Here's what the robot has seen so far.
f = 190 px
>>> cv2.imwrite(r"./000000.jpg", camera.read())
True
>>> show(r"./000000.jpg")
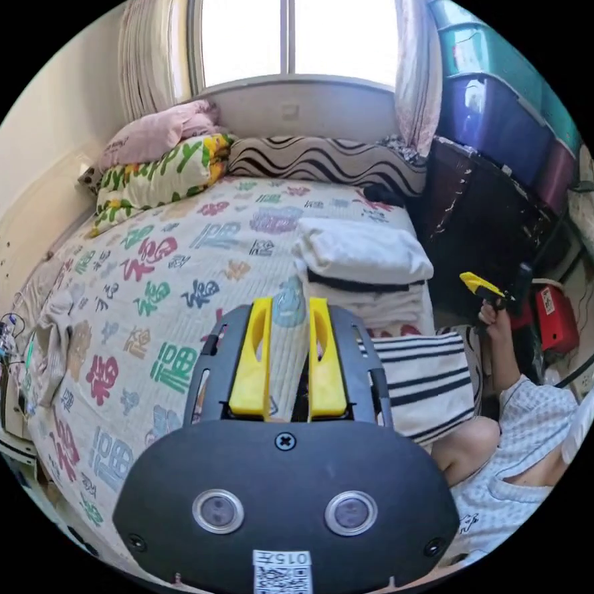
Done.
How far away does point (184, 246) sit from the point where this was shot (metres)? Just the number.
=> 0.562
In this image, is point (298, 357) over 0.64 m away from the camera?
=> No
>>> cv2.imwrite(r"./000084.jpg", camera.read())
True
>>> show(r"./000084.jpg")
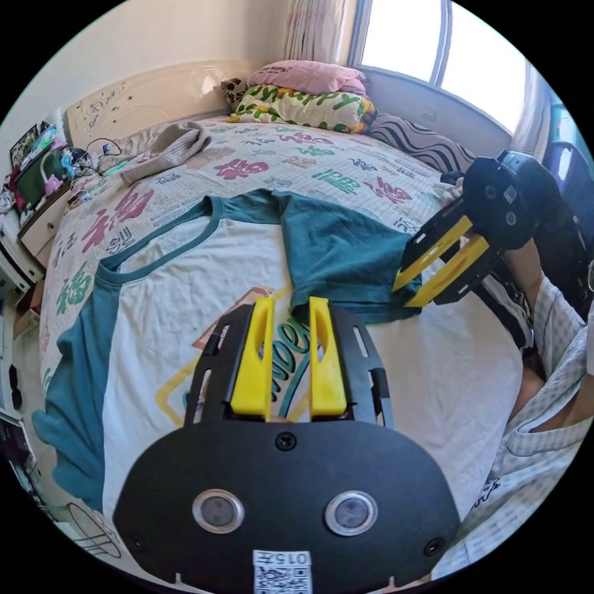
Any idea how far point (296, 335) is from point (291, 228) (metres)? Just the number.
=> 0.158
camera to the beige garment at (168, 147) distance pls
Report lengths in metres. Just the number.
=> 0.374
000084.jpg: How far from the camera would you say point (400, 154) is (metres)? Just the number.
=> 0.773
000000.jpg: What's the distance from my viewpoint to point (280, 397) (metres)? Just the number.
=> 0.324
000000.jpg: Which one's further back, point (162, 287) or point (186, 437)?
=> point (162, 287)
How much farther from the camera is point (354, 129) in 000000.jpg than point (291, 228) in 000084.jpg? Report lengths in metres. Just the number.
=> 0.595
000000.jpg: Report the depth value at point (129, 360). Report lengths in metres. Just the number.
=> 0.333
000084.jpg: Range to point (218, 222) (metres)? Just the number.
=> 0.272
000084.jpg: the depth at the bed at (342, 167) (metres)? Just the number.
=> 0.447
